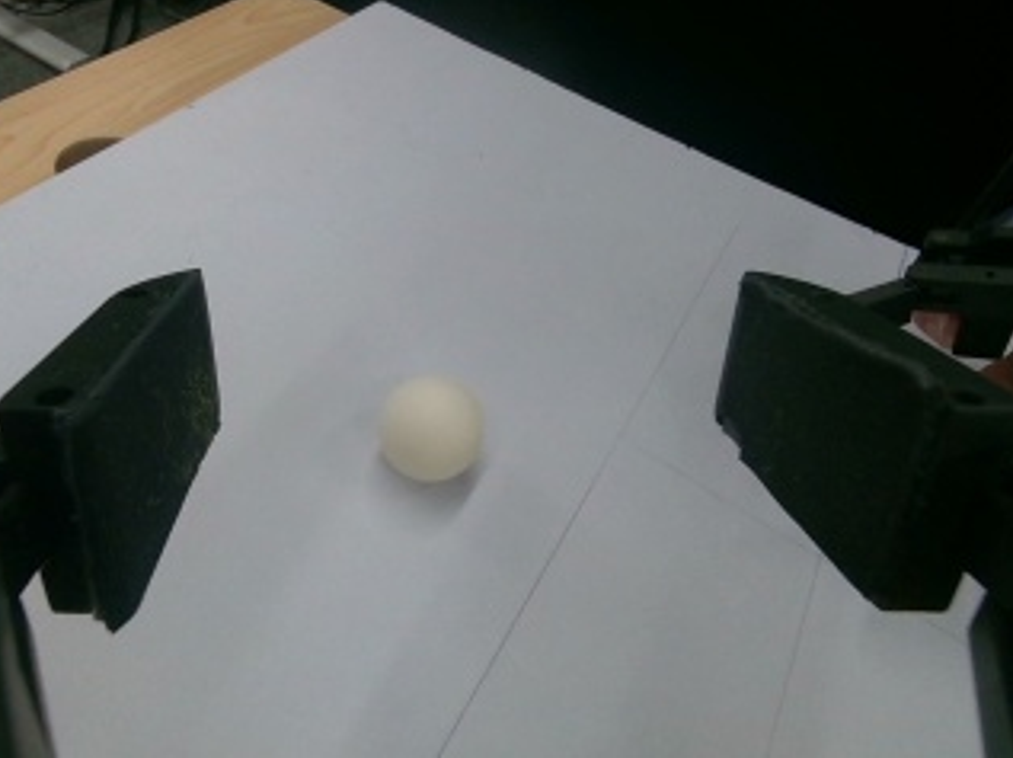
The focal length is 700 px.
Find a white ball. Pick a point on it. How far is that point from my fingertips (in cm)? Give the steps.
Where the fingertips would meet: pixel (454, 344), depth: about 10.8 cm
White ball: pixel (433, 410), depth: about 25.0 cm
Ahead = object depth - fingertip depth = 25.0 - 10.8 = 14.2 cm
Right of the fingertips: about -0.2 cm
Down from the fingertips: about 1.8 cm
Distance = sqrt(ahead^2 + right^2 + down^2) = sqrt(14.2^2 + (-0.2)^2 + 1.8^2) = 14.3 cm
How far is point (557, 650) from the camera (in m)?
0.241
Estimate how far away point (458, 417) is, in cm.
25.3
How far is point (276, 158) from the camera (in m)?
0.387
